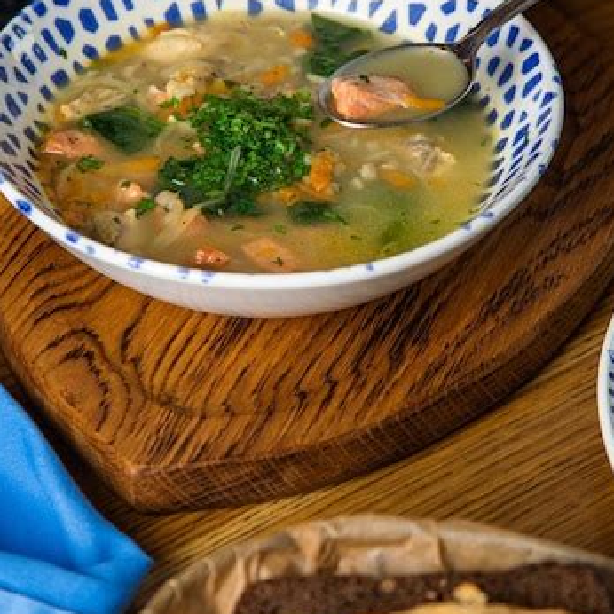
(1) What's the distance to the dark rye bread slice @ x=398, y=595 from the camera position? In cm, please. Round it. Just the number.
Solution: 57
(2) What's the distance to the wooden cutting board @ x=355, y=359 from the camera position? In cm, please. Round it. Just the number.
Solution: 69
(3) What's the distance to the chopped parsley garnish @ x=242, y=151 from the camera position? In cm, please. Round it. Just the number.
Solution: 73
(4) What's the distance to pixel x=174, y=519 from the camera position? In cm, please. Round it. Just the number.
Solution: 67
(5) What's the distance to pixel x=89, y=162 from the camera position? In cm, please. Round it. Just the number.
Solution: 74
